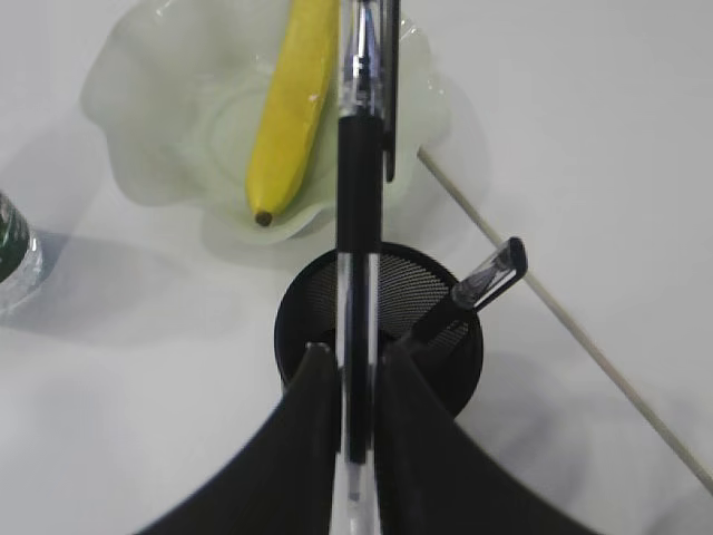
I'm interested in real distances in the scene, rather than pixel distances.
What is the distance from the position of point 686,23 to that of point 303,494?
569 mm

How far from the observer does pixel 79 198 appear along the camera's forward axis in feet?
1.168

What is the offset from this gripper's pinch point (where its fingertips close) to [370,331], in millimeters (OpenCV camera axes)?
(3, -10, -19)

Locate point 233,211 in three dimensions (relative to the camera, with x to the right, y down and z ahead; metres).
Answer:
(-0.080, -0.022, 0.350)

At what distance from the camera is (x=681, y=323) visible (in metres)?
0.343

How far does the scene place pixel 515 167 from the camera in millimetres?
398

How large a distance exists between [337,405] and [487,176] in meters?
0.320

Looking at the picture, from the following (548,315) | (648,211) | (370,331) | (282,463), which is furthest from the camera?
(648,211)

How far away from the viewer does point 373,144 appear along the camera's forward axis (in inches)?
3.92

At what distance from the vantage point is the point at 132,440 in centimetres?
28.8

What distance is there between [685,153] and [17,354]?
0.466 metres

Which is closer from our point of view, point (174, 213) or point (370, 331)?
point (370, 331)

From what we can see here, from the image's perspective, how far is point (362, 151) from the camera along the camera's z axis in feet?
0.325

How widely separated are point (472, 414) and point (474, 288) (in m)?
0.124

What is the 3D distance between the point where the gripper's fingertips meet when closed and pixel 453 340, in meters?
0.117

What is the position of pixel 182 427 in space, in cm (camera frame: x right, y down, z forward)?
(-9.4, 9.7, 29.3)

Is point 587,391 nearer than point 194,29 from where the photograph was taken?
Yes

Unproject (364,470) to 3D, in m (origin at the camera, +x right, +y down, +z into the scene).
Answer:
(0.001, 0.042, 0.103)

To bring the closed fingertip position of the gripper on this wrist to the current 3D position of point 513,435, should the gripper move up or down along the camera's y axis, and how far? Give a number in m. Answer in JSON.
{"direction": "down", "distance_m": 0.079}

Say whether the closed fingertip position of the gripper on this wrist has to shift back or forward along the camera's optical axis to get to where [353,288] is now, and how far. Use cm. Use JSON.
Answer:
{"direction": "back", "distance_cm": 2.1}

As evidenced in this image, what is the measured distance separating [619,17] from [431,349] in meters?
0.413

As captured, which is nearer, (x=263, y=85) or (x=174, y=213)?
(x=174, y=213)

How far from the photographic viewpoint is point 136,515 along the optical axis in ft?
0.890

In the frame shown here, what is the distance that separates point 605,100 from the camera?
438mm

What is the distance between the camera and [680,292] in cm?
35.3

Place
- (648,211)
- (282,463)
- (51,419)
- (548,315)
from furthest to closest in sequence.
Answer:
(648,211) → (548,315) → (51,419) → (282,463)

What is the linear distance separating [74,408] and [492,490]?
0.287m
